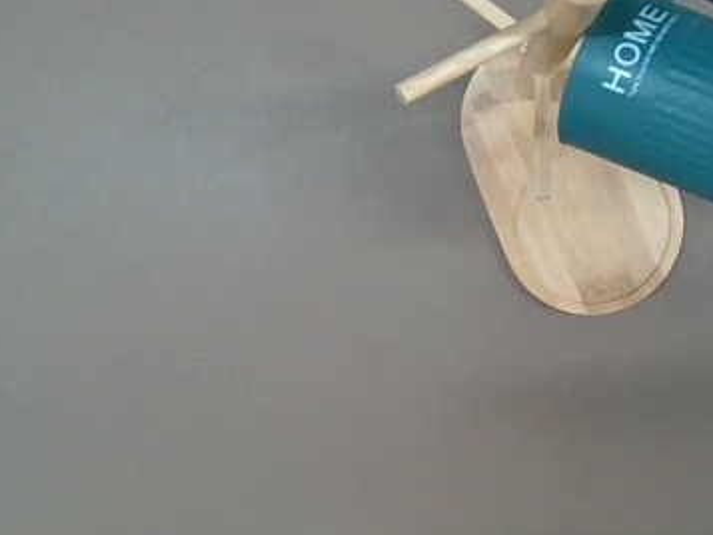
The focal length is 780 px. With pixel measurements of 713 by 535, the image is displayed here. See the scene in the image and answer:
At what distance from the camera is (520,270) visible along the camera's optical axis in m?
0.588

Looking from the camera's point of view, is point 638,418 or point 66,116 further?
point 66,116

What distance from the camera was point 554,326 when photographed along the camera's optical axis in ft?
1.965

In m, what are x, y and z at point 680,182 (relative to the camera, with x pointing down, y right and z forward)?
(-0.042, 0.158, 0.366)

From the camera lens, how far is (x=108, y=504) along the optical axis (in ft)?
2.173

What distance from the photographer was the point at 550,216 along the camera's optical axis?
58.2cm

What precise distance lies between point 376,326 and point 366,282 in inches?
1.41

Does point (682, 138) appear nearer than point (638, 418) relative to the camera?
Yes

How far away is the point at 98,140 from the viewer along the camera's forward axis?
2.085 ft

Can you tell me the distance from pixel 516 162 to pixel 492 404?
0.192 metres

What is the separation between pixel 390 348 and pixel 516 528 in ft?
0.597

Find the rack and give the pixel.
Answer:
[580,212]

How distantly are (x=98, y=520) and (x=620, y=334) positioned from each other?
45.9cm

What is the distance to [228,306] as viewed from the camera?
0.633 metres

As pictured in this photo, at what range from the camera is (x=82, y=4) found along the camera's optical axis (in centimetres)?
62.8

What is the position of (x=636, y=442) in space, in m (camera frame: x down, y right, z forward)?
(0.141, 0.225, 0.597)

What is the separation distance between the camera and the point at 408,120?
602 mm

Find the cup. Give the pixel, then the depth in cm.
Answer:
[684,96], 33.4 cm
